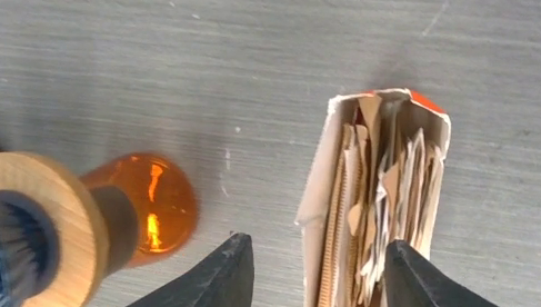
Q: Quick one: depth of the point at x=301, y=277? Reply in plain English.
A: I'd say 37.8 cm.
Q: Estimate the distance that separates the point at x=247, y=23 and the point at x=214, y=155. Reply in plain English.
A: 10.3 cm
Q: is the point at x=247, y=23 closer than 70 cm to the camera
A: Yes
